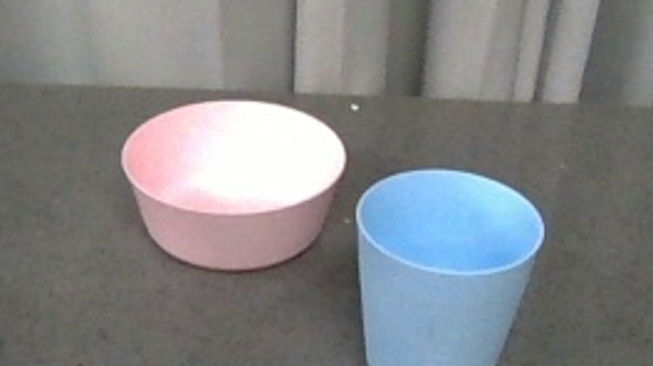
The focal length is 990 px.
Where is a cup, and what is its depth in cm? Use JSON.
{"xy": [451, 238], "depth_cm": 45.6}
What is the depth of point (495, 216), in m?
0.439
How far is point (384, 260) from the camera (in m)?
0.401
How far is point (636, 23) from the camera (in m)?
0.667
